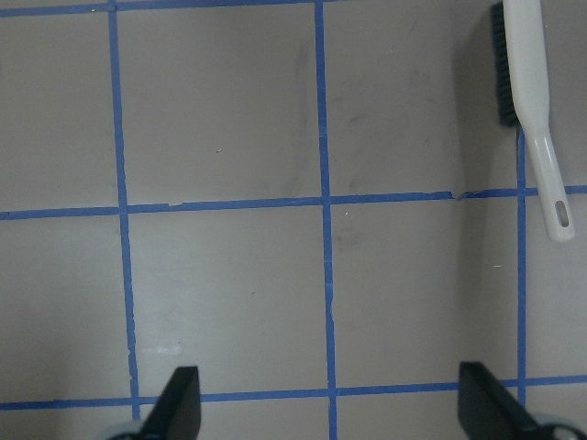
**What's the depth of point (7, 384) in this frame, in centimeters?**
52.4 centimeters.

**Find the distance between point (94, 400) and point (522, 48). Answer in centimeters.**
64.5 centimeters.

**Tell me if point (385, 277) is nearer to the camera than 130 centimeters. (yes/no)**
Yes.

